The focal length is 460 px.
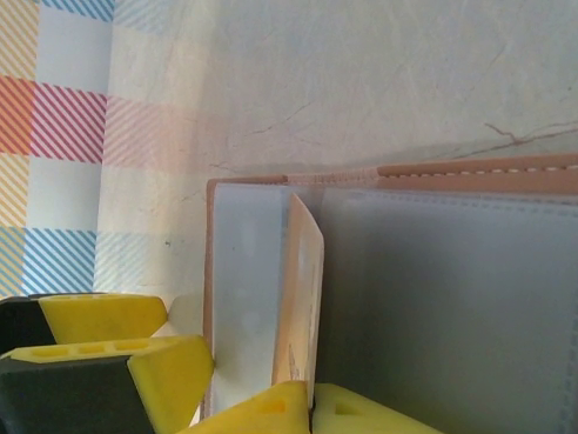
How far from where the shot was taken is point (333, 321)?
0.384 ft

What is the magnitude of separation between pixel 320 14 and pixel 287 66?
2.1 centimetres

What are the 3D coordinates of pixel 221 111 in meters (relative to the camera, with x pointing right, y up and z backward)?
(-0.029, 0.046, -0.203)

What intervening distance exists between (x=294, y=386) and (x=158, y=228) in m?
0.222

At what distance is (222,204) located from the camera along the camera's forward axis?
0.167 m

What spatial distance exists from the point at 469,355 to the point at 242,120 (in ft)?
0.424

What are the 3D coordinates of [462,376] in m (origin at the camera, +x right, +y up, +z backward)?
(0.032, -0.029, -0.082)

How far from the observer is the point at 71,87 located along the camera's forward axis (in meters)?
0.565

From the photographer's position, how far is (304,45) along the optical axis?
0.143m

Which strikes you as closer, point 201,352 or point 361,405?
point 361,405

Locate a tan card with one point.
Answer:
[301, 292]

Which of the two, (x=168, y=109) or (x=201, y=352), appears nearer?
(x=201, y=352)

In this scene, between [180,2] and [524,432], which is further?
[180,2]

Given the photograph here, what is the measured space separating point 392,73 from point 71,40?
0.562 metres

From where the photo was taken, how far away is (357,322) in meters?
0.108

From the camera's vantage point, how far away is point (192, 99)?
0.244 metres

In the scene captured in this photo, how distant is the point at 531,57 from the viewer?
0.076 meters

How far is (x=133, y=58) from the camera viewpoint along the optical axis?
402 millimetres
